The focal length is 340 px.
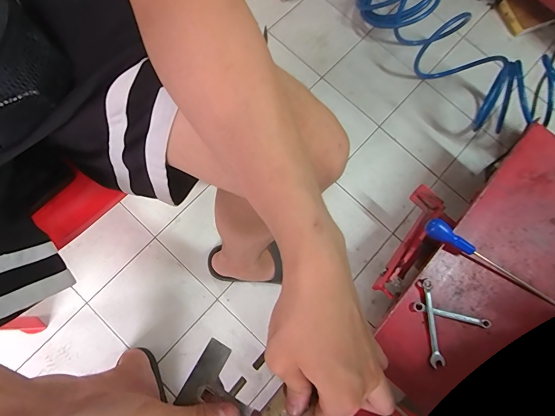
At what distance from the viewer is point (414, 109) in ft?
2.993

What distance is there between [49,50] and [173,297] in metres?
0.570

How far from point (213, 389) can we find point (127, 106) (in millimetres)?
240

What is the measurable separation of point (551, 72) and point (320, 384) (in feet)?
2.654

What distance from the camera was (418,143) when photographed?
892 mm

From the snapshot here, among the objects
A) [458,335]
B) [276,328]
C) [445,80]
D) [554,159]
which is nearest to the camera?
[276,328]

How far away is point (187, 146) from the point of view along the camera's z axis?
30.2cm

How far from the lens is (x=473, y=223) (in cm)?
67.5

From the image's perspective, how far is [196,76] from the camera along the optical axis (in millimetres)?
231

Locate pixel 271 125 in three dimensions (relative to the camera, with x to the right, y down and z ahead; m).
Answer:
(-0.005, -0.056, 0.233)

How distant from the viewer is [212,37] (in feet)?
0.747

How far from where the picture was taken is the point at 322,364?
224 millimetres

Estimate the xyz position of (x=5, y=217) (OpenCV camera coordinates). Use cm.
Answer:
(-28.8, 1.0, 33.9)

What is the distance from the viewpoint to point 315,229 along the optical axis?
8.91 inches

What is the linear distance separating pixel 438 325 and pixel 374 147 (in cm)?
44.6

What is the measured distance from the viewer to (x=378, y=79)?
3.064ft

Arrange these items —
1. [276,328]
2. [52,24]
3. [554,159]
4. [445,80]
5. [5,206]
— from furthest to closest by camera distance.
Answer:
[445,80] → [554,159] → [5,206] → [52,24] → [276,328]

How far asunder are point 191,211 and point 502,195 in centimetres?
63.9

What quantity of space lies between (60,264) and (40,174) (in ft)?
0.351

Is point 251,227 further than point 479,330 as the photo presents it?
No

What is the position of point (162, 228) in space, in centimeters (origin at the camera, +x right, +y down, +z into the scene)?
(-26.5, 4.6, 76.4)

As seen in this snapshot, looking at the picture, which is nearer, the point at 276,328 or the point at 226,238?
the point at 276,328
